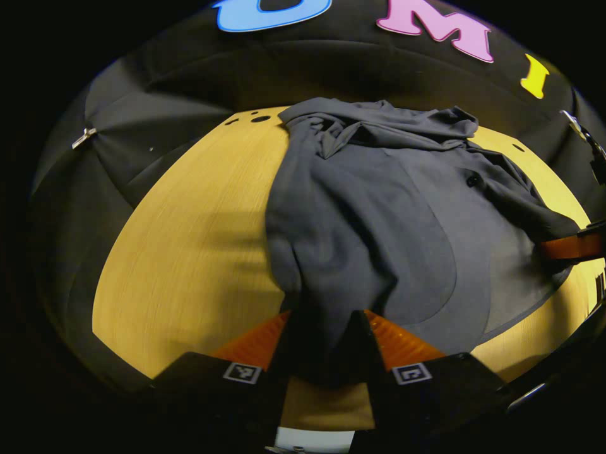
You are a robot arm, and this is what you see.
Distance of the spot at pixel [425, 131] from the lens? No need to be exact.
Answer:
~25 cm
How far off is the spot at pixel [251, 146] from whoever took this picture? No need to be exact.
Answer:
~33 cm
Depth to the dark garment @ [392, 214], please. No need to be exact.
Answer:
~18 cm
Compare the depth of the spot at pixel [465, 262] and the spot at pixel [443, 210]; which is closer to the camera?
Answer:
the spot at pixel [465, 262]
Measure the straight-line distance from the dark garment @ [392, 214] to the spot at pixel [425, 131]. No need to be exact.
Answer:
~21 cm
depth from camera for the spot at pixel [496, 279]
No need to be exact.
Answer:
~11 cm
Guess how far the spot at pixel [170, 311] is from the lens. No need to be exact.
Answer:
~14 cm
